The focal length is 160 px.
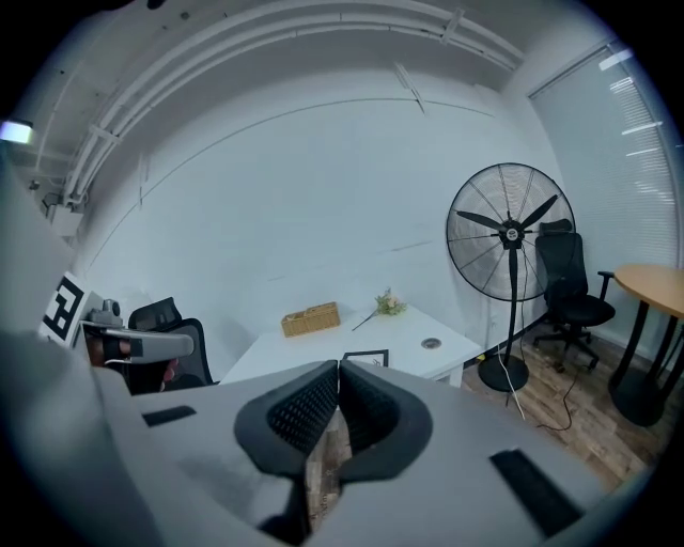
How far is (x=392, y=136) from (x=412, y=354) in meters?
1.18

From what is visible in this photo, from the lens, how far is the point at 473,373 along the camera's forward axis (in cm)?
94.9

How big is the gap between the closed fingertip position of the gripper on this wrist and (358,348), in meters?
0.50

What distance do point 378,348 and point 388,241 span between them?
59.0 cm

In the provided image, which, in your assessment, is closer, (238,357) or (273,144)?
(273,144)

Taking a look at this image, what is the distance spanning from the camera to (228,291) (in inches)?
35.37

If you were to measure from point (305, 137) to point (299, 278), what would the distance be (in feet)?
2.85

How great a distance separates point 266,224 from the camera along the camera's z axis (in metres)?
0.85

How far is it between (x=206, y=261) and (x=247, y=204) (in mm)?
463

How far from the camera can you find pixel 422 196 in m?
0.85

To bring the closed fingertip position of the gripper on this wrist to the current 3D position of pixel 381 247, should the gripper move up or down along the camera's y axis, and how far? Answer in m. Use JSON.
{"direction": "up", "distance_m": 0.219}

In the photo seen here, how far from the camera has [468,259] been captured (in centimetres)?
82.6

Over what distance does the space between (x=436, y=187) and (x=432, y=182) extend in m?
0.04

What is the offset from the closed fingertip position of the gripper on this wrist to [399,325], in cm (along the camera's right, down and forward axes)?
(24.7, 15.4, 54.1)

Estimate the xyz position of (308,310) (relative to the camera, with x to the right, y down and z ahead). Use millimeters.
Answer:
(-189, 186, 863)

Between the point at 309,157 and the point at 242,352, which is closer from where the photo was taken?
the point at 309,157

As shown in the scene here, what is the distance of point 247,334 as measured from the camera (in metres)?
0.94

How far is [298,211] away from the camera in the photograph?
85.0 centimetres

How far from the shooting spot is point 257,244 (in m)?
0.87

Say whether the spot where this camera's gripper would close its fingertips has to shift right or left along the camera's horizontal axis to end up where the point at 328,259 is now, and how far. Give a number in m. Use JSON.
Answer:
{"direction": "left", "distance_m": 0.071}

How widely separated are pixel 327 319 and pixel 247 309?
0.54 meters

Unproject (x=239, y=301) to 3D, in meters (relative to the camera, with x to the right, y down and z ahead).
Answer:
(-0.647, 0.159, 0.908)

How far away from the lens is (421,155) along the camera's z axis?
0.81m

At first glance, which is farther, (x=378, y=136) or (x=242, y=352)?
(x=242, y=352)

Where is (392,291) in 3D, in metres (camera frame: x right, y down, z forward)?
(0.295, 0.086, 0.921)
